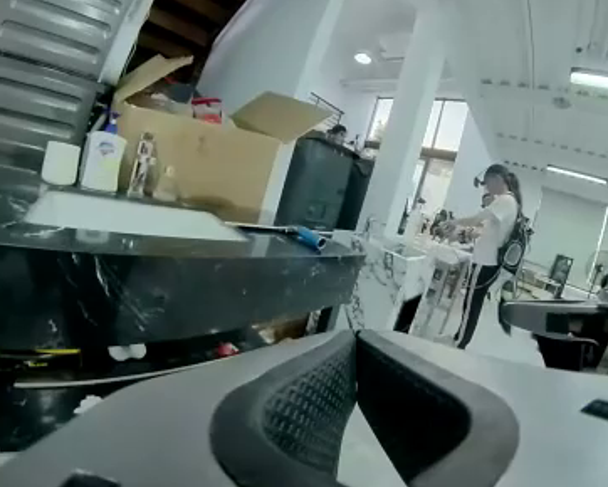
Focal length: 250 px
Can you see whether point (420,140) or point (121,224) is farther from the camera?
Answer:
Point (420,140).
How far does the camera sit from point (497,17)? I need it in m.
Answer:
1.322 m.
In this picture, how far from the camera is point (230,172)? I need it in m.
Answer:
0.888 m.
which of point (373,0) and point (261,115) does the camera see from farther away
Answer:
Point (373,0).
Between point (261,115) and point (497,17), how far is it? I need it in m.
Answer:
2.376 m.
